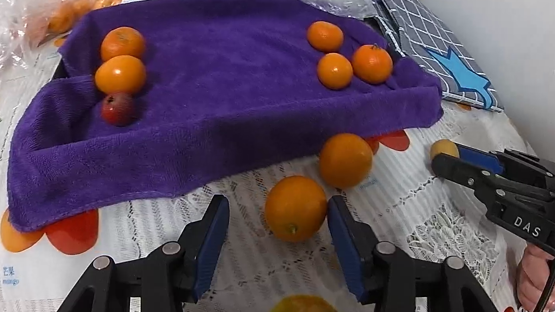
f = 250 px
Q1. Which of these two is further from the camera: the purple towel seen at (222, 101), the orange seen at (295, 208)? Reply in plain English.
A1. Of the purple towel seen at (222, 101) and the orange seen at (295, 208), the one sitting further away is the purple towel.

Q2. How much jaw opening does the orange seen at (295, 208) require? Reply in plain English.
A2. The orange seen at (295, 208) has a width of 2.9 centimetres.

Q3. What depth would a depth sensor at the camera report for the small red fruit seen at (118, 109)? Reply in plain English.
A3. The small red fruit seen at (118, 109) has a depth from the camera of 13.1 centimetres.

